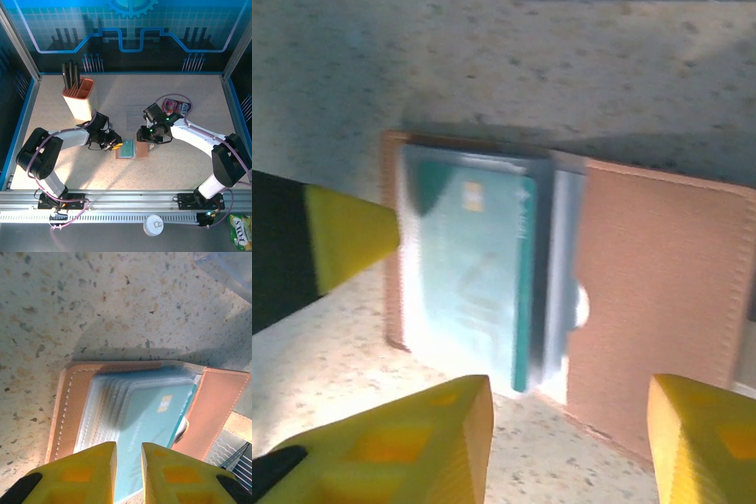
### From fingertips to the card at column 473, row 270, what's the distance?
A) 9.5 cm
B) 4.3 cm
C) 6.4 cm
A

